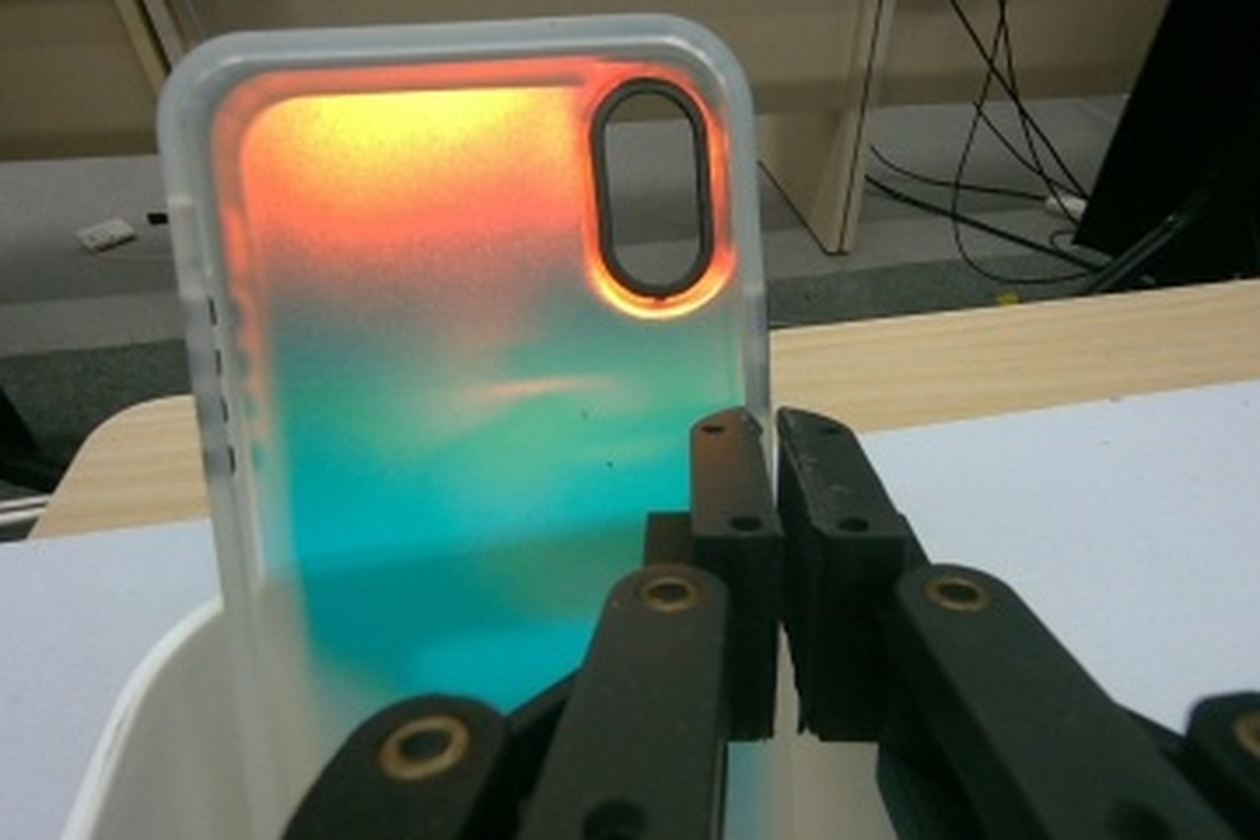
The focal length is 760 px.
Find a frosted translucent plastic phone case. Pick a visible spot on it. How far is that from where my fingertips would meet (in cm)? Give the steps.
Where the fingertips would meet: pixel (768, 470), depth ≈ 11.4 cm
Frosted translucent plastic phone case: pixel (453, 390), depth ≈ 13.4 cm
Forward = object depth - fingertip depth = 13.4 - 11.4 = 2.0 cm
Right of the fingertips ≈ -5.4 cm
Down from the fingertips ≈ -1.3 cm
Total distance = sqrt(forward^2 + right^2 + down^2) = sqrt(2.0^2 + (-5.4)^2 + (-1.3)^2) = 5.9 cm
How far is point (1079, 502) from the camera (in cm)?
26.2
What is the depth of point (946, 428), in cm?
28.7
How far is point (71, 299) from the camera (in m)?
1.381
